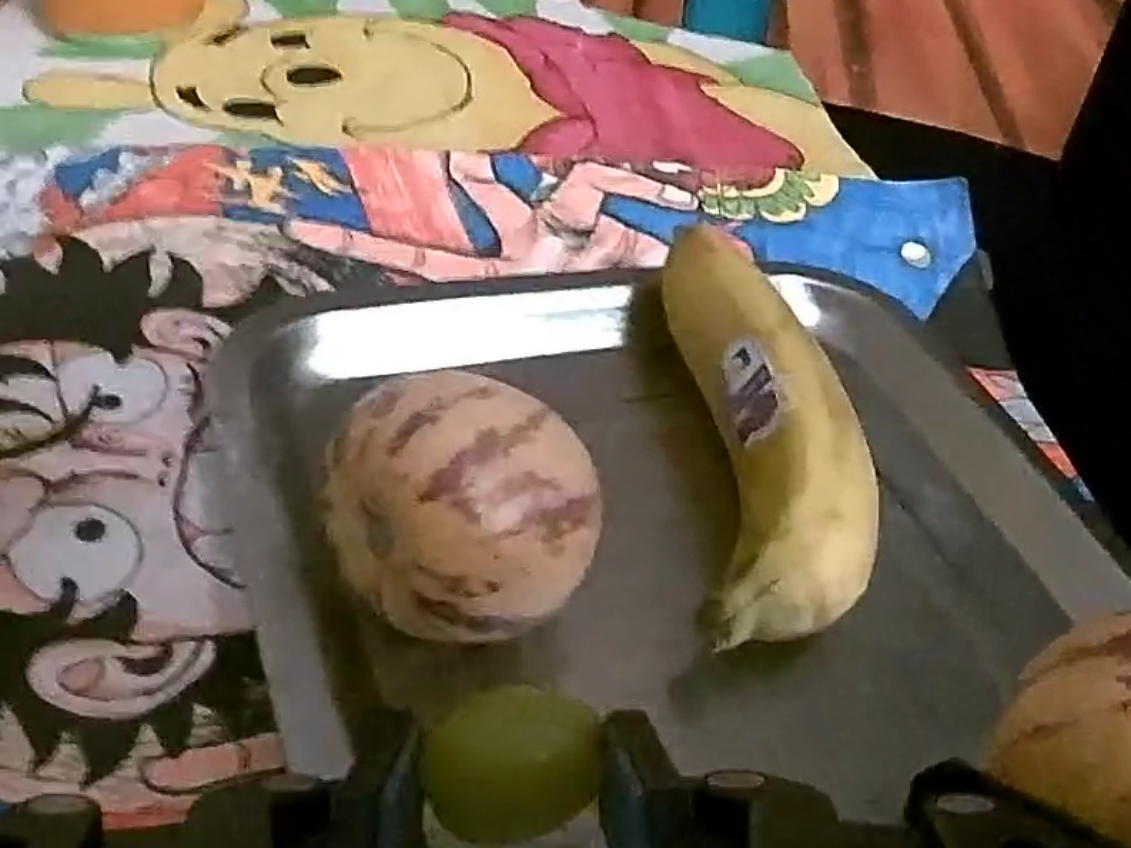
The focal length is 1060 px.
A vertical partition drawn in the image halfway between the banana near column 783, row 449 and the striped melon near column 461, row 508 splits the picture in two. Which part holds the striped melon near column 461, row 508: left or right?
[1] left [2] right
1
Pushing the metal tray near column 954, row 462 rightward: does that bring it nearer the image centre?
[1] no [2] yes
1
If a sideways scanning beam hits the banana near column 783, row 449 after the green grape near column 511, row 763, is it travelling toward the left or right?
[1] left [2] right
2
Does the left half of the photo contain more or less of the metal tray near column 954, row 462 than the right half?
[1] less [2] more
1
